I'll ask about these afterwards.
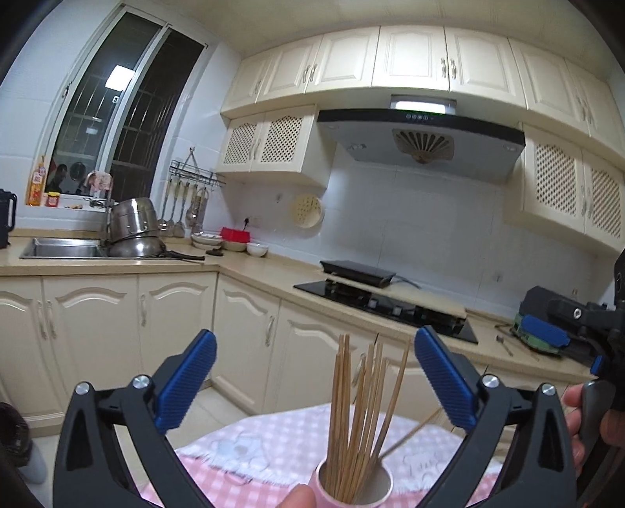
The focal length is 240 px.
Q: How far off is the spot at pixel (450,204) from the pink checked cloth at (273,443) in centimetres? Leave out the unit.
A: 130.7
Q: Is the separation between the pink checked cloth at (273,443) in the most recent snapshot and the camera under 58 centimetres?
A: Yes.
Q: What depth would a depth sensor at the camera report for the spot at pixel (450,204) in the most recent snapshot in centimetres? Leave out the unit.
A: 114.3
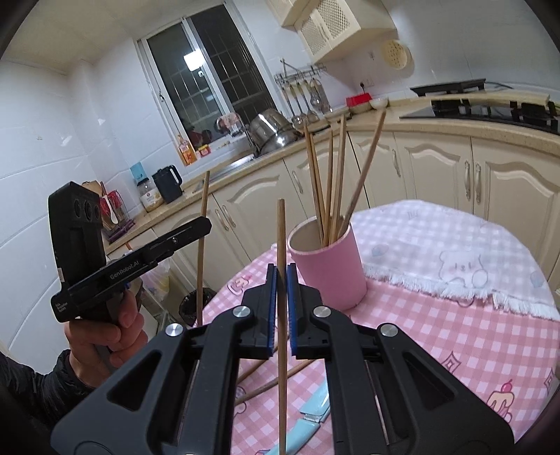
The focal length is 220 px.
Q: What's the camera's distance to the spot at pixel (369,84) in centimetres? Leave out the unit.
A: 145.2
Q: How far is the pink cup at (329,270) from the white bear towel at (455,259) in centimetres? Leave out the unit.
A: 19.3
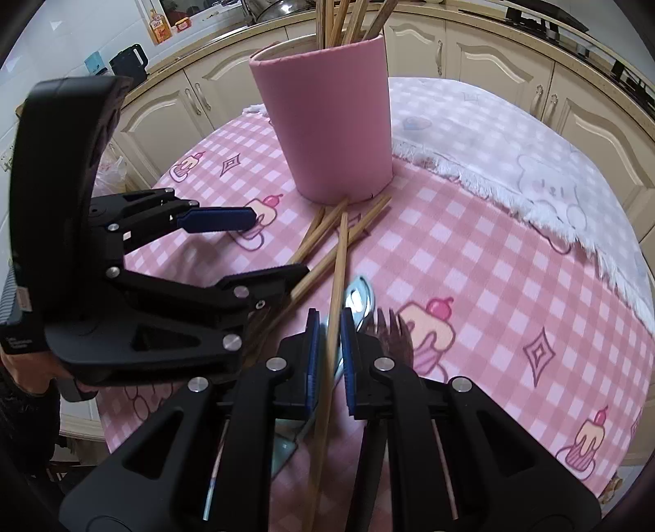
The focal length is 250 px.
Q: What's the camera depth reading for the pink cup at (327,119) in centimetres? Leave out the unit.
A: 12.2
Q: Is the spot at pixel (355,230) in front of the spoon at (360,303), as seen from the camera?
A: No.
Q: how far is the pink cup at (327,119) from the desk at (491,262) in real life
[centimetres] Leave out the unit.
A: 12.9
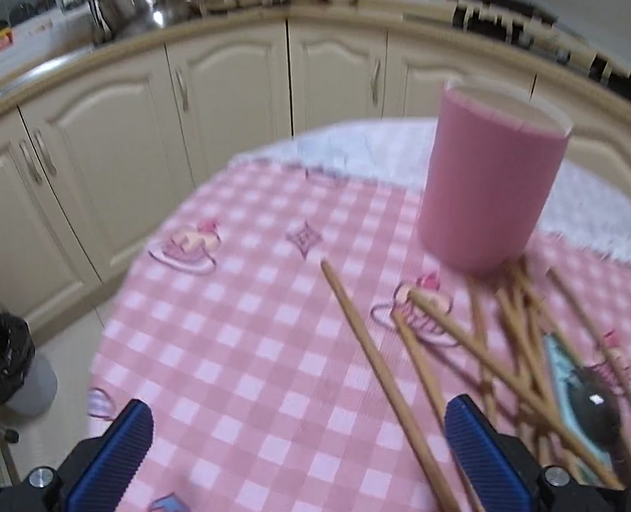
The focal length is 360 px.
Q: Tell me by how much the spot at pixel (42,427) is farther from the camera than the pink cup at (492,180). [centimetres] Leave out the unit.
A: 57.6
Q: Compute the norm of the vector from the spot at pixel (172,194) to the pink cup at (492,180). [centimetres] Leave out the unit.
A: 109.3
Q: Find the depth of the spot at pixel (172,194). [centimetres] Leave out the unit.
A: 109.7
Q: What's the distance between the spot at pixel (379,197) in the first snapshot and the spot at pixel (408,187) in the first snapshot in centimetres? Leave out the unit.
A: 18.3
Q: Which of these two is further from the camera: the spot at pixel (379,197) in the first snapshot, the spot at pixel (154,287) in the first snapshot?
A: spot at pixel (379,197) in the first snapshot
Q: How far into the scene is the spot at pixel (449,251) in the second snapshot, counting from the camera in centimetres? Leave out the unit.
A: 24.6
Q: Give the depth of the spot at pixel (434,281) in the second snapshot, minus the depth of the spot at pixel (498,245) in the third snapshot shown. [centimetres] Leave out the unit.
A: 8.4
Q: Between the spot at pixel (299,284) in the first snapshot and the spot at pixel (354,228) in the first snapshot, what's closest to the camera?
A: spot at pixel (299,284) in the first snapshot
